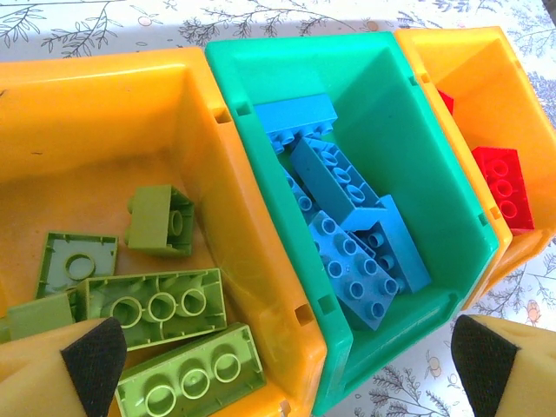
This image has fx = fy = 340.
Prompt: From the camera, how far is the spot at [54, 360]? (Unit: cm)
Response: 6.8

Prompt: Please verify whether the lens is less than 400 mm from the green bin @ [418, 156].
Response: yep

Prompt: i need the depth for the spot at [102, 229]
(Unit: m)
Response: 0.181

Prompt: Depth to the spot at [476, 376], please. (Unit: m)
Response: 0.083

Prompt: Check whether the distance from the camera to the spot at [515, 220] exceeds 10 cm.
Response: yep

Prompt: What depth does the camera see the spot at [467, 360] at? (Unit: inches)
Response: 3.4

